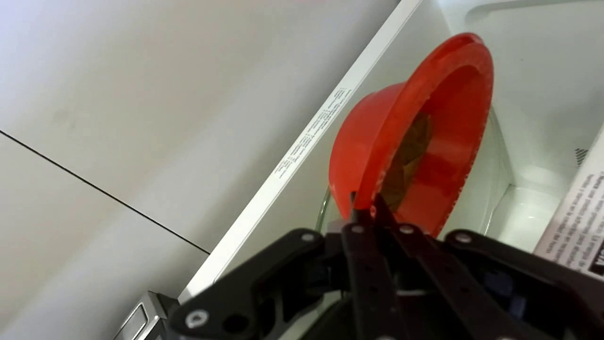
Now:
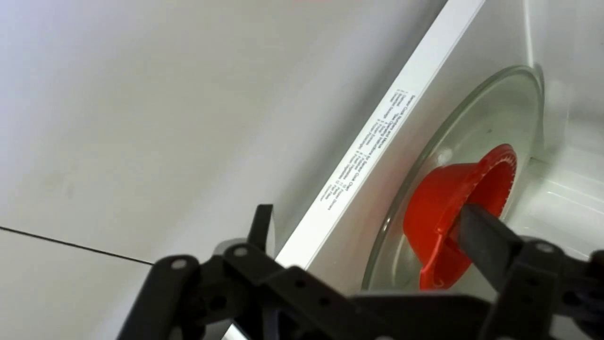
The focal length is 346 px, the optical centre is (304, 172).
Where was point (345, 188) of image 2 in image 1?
[294, 160]
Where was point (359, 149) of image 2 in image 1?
[308, 132]
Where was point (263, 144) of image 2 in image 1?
[227, 122]
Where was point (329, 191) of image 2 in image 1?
[281, 165]
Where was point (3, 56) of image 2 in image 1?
[42, 25]
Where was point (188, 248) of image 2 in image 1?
[161, 201]
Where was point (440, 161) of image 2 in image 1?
hidden
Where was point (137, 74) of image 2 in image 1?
[128, 50]
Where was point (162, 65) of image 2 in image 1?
[146, 47]
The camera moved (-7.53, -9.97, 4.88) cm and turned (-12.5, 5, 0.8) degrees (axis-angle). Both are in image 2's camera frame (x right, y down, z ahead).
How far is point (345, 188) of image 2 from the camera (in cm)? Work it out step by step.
In image 1: (294, 160)
Lens distortion: small
With the camera's turn undone = (294, 160) rotated by (12.5, -5, -0.8) degrees = (262, 83)
Parallax in y = 83 - 188 = -105 px
Pixels from centre = 83 - 172 = -89 px
Depth = (focal length * move down - pixels from centre * move ahead) / parallax = (346 * (-9.97) - (-89) * 4.88) / (-105) = (-3449.62 - (-434.32)) / (-105) = -3015.3 / (-105) = 28.7 cm
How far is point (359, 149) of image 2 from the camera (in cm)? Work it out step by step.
In image 1: (308, 132)
Lens distortion: small
With the camera's turn undone = (308, 132) rotated by (12.5, -5, -0.8) degrees = (276, 52)
Parallax in y = 52 - 149 = -97 px
Pixels from centre = 52 - 172 = -120 px
Depth = (focal length * move down - pixels from centre * move ahead) / parallax = (346 * (-9.97) - (-120) * 4.88) / (-97) = (-3449.62 - (-585.6)) / (-97) = -2864.02 / (-97) = 29.5 cm
